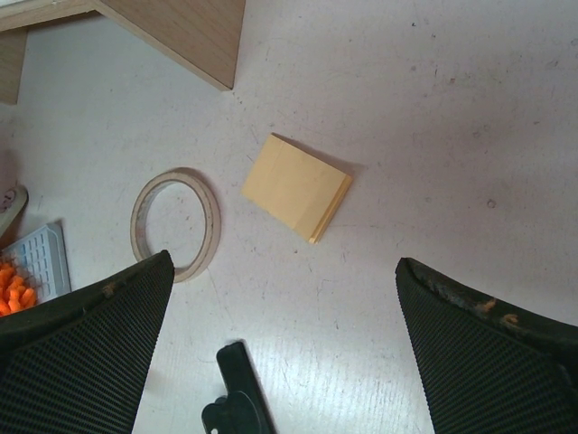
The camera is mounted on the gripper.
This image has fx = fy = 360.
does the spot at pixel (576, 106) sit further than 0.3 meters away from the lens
No
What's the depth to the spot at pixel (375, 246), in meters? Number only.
0.229
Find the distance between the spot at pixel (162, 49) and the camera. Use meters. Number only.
0.230
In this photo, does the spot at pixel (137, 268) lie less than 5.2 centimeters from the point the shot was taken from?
No
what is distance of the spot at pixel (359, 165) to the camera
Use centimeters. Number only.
23.8
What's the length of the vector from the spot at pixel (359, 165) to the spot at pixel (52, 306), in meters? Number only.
0.193
